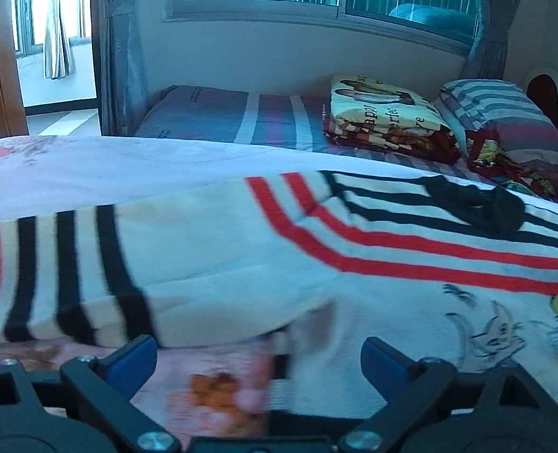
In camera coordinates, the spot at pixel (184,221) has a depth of 0.3 m.
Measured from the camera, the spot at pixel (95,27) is 1.4 m away.
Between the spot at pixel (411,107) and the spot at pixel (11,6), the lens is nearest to the spot at pixel (411,107).
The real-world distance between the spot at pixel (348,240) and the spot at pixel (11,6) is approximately 2.6 m.
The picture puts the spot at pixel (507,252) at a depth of 0.3 m.
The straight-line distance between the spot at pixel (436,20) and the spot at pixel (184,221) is 2.0 m.
